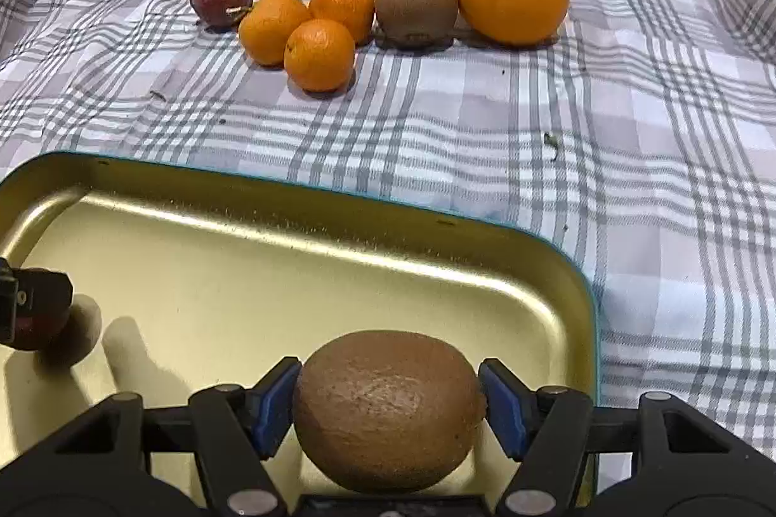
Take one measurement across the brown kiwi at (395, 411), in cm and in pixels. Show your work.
Physical size: about 4.7 cm
Edge pixels: (293, 411), (484, 411)
Apparent size = 484 - 293 = 191 px
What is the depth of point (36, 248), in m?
0.209
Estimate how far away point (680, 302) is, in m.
0.175
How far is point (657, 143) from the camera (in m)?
0.217
